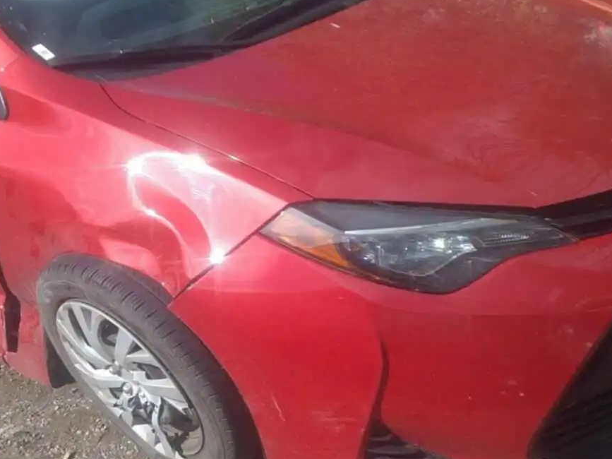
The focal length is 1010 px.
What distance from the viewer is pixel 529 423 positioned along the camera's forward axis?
2.21 m

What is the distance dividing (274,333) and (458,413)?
0.42 meters

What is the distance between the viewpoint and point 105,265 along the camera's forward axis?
2.43 m

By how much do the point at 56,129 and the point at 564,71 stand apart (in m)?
1.28

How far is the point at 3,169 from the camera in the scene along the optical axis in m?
2.59

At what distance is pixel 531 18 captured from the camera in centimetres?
298

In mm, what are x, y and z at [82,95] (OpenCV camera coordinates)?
(-558, -334, 2486)

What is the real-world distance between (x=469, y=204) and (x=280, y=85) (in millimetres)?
608

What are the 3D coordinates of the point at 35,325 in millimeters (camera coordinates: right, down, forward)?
(-781, 277, 2864)

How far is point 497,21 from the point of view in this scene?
2.92 metres

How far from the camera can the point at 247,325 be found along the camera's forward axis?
224cm

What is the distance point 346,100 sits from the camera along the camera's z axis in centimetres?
242

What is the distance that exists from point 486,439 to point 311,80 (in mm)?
945

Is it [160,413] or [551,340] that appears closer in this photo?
[551,340]

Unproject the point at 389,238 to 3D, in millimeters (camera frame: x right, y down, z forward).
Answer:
(171, 19, 2150)

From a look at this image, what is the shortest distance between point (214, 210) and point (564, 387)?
0.83 m

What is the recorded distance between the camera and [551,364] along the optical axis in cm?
215

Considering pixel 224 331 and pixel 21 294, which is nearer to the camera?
pixel 224 331

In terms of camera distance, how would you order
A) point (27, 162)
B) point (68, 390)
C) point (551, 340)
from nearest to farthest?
1. point (551, 340)
2. point (27, 162)
3. point (68, 390)

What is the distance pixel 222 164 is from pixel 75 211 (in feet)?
1.47

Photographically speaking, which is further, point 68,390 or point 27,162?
point 68,390

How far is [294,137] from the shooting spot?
229 centimetres

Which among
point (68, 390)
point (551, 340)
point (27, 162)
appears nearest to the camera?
point (551, 340)
